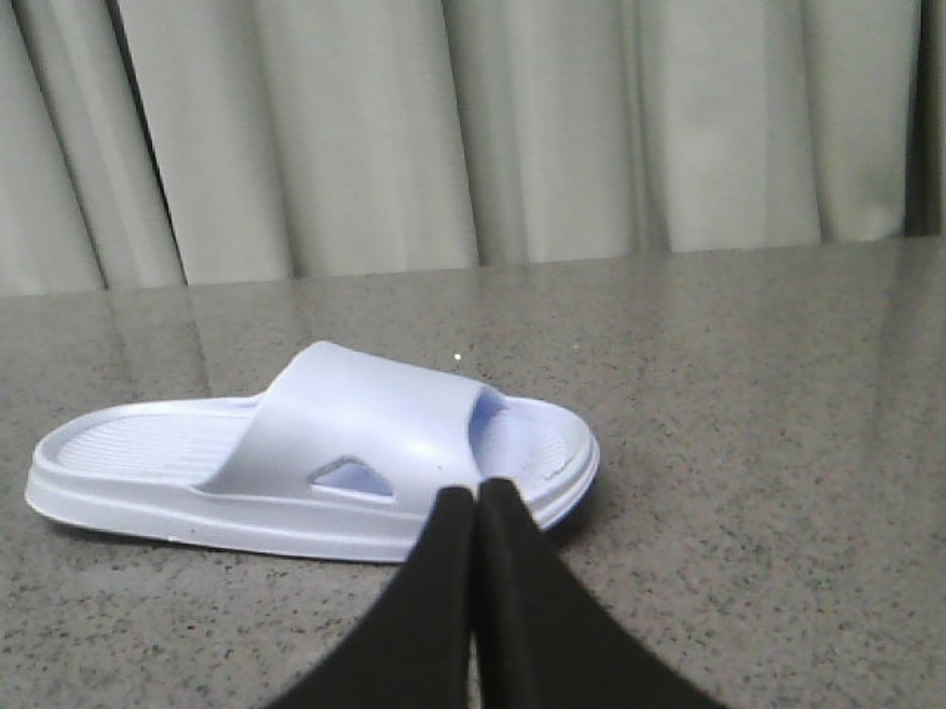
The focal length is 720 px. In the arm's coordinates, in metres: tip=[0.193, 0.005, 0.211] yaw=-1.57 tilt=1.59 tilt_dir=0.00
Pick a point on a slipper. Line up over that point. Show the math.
Slipper: at (297, 445)
Where the gripper would land: below the picture
Offset right in the picture: about -0.070 m
Offset up in the picture: about 0.135 m
Picture right, in the arm's axes = (cos(yaw), sin(yaw)) = (cos(-1.57), sin(-1.57)) = (0.001, -1.000)
Picture up, in the arm's axes = (-sin(yaw), cos(yaw)) = (1.000, 0.001)
Move = offset right * picture right + offset up * picture up = -0.070 * (0.001, -1.000) + 0.135 * (1.000, 0.001) = (0.135, 0.070) m
Goal = tip + move = (0.193, 0.005) + (0.135, 0.070) = (0.328, 0.075) m
Distance to move = sqrt(0.135^2 + 0.070^2) = 0.152 m
Lined up already (within 0.02 m)? 0.152 >= 0.02, so no
